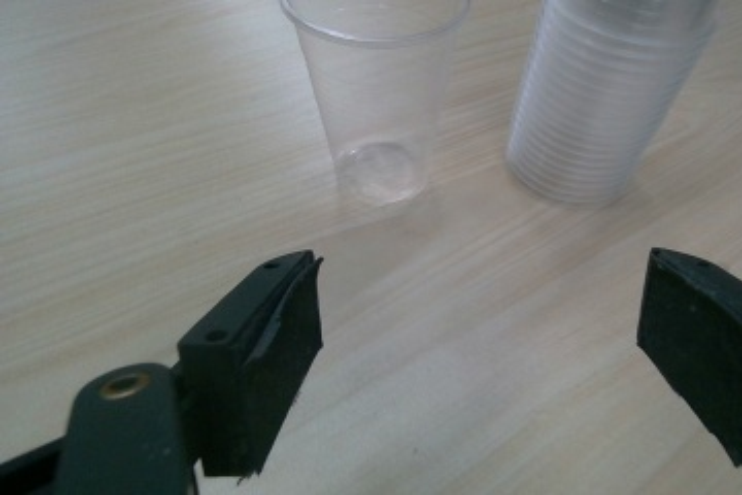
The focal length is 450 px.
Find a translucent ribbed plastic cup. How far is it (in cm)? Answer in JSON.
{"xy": [617, 48], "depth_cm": 17.0}
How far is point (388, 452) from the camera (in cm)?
16.0
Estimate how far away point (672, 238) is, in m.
0.231
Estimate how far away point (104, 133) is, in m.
0.240
